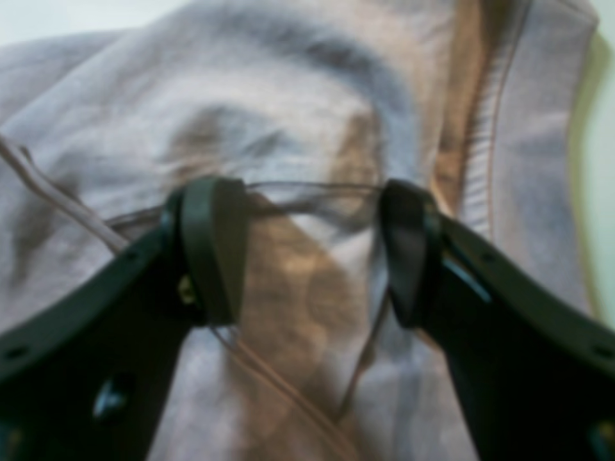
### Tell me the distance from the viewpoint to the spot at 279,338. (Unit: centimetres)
10.4 centimetres from the camera.

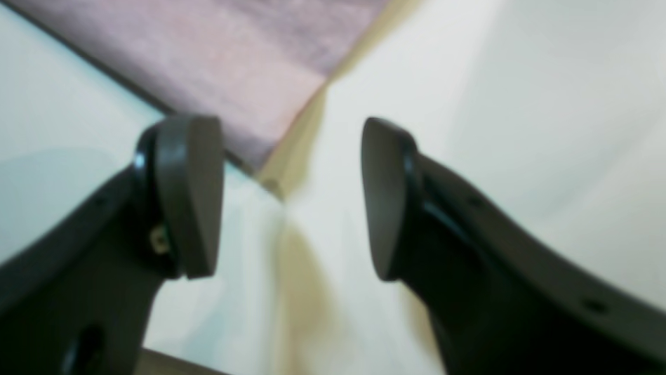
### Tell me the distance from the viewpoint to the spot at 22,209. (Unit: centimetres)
14.0 centimetres from the camera.

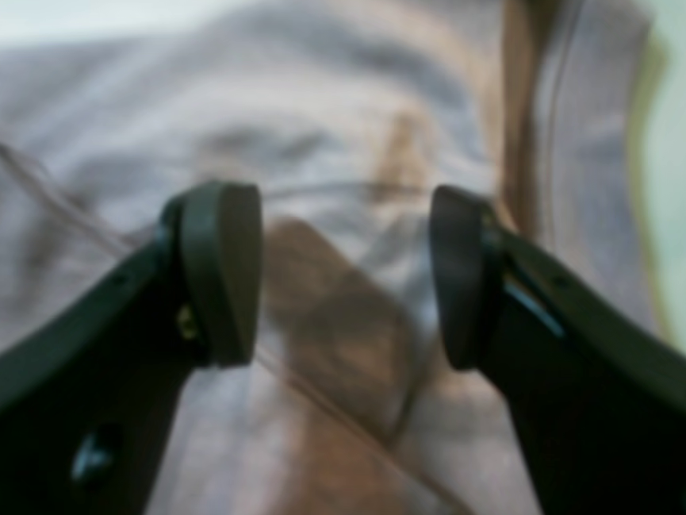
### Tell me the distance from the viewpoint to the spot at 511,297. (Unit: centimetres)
7.9 centimetres from the camera.

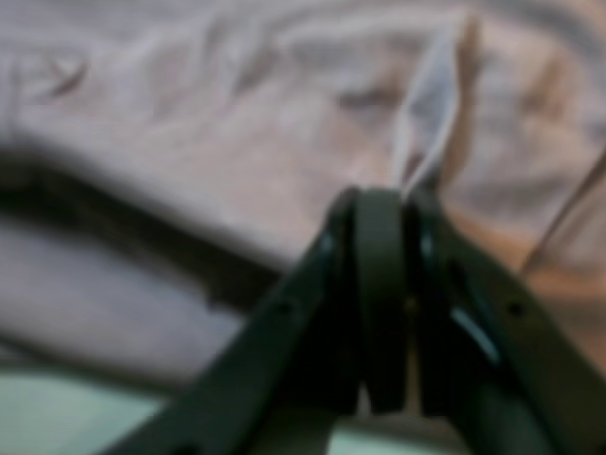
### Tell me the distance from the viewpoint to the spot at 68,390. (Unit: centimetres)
19.5 centimetres from the camera.

